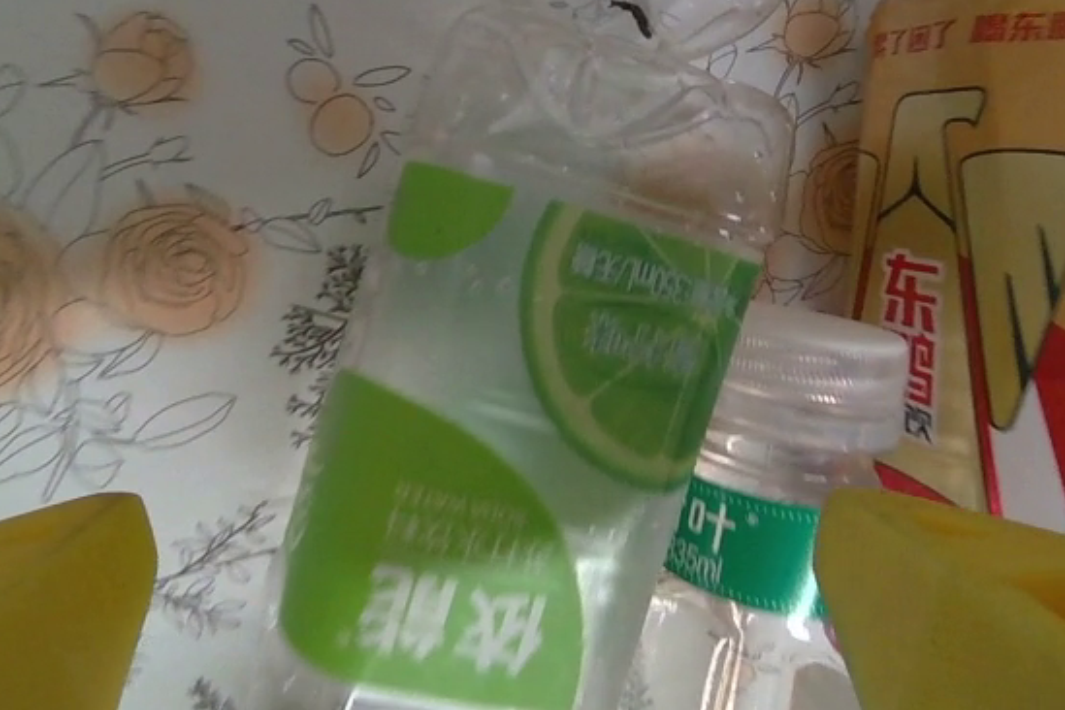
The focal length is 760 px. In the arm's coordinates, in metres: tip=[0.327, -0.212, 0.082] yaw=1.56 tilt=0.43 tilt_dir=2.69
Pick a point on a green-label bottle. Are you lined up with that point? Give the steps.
Green-label bottle: pixel (505, 423)
Going straight down, the gripper lands at: (473, 501)
Offset right in the picture ≈ 0.004 m
Offset up in the picture ≈ 0.010 m
Picture right, in the arm's axes = (cos(yaw), sin(yaw)) = (cos(1.56), sin(1.56)) = (0.011, 1.000)
Picture up, in the arm's axes = (-sin(yaw), cos(yaw)) = (-1.000, 0.011)
Move = offset right × picture right + offset up × picture up = 0.004 × (0.011, 1.000) + 0.010 × (-1.000, 0.011) = (-0.010, 0.004) m
Target = tip + move = (0.327, -0.212) + (-0.010, 0.004) = (0.317, -0.208) m
Distance to move = √((-0.010)² + 0.004²) = 0.011 m
Lined up (within 0.02 m)? 0.011 < 0.02, so yes
